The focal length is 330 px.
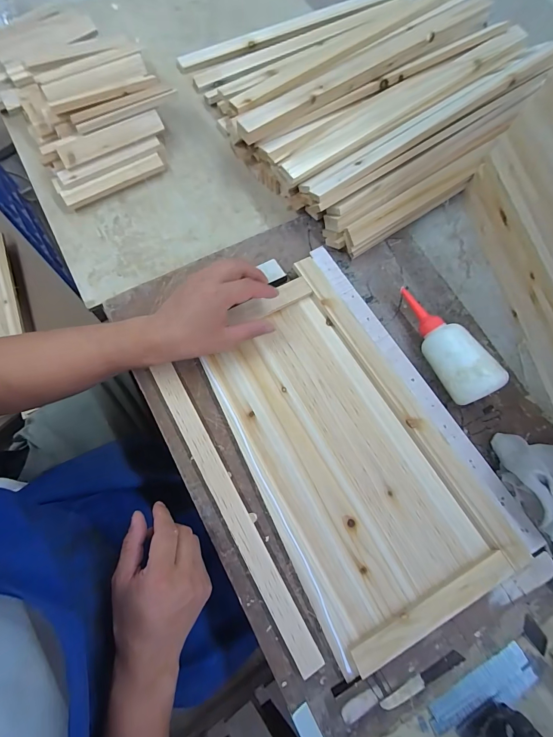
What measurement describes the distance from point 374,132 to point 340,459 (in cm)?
45.6

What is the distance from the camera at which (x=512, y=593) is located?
353 millimetres

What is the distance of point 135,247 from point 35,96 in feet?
0.933

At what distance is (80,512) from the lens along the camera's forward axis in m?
0.406

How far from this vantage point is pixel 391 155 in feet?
1.558

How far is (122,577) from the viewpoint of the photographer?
29.9cm

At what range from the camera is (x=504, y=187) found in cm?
47.3

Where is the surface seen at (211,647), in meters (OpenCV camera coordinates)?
(-0.084, 0.360, 0.390)

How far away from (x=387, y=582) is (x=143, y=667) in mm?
257

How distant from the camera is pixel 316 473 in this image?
1.260 feet

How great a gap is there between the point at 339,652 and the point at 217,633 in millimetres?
172

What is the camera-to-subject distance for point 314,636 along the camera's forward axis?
1.093ft

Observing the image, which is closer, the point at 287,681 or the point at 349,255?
the point at 287,681

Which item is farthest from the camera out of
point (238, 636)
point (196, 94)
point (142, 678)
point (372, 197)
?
point (196, 94)

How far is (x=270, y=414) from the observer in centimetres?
40.4

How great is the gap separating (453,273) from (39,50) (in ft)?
2.353

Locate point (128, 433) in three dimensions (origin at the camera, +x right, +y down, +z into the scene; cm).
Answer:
(-24.6, 11.0, 52.2)

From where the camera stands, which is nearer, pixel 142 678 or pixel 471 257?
pixel 142 678

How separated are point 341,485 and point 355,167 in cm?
42.1

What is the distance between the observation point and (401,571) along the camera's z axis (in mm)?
354

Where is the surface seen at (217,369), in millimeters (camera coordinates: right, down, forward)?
(-76, 4, 410)

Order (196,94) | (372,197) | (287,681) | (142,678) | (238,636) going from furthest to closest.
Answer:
(196,94) > (372,197) > (238,636) > (287,681) > (142,678)
